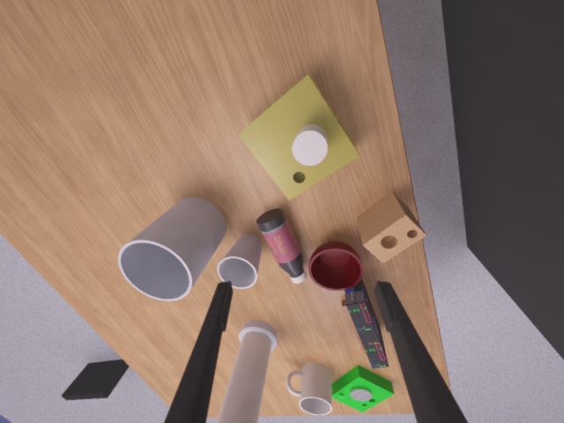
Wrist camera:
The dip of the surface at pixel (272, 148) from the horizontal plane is 0°.
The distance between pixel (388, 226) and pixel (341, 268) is 15.4 cm.
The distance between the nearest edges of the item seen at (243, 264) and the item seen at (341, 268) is 8.3 cm.
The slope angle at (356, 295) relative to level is 90°.
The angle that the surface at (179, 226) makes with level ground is 90°.
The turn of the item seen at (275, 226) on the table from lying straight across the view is 66°.
